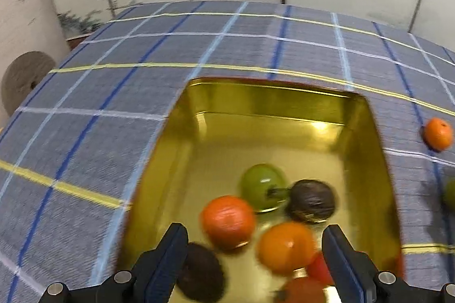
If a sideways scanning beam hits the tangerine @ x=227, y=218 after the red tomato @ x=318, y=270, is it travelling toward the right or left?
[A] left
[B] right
A
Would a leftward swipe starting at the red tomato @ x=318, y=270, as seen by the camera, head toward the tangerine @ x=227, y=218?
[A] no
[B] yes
B
